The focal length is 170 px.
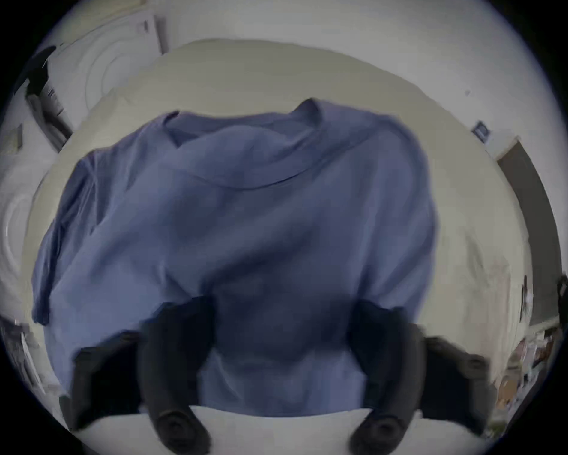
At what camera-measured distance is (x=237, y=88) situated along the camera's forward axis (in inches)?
6.65

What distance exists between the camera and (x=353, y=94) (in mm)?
196

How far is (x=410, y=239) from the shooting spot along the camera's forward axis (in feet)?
0.457

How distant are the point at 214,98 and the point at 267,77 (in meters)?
0.087

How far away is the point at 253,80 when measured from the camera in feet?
0.581

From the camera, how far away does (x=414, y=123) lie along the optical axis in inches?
7.94

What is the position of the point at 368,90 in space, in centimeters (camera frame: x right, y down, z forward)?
(15.3, -24.8, 21.7)

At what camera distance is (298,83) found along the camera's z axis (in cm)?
18.6

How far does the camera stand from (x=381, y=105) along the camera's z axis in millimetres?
198

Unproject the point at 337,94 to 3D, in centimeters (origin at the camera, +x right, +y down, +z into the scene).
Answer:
(7.7, -19.2, 18.9)

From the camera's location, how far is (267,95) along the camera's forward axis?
0.170 meters

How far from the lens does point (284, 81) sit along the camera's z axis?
0.183m

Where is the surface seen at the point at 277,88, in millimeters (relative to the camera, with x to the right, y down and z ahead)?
(-8, -182, 176)
